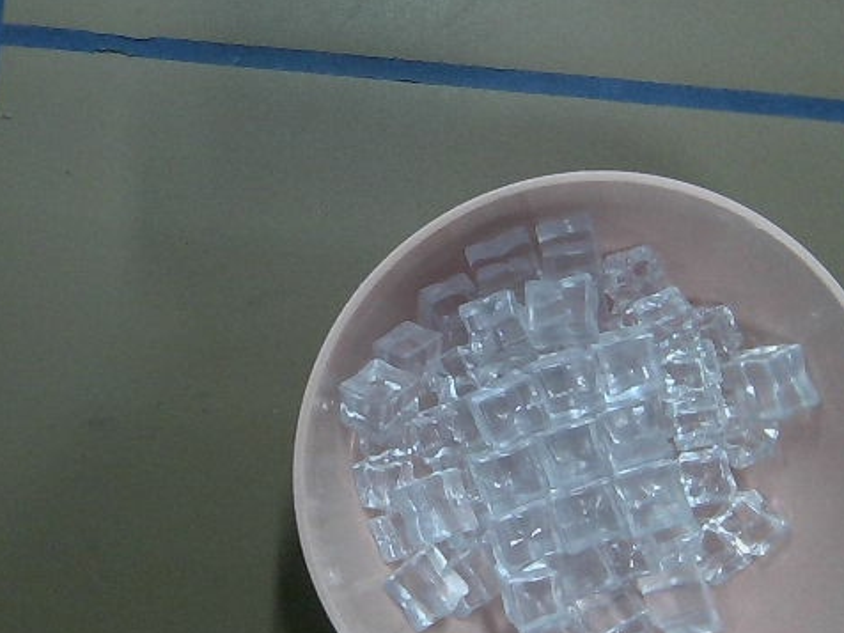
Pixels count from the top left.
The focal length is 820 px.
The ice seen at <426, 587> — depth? about 32 cm
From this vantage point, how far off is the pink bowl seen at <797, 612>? about 29 cm
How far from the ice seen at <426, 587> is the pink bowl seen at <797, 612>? about 13 cm
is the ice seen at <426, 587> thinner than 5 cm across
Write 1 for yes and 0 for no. 1
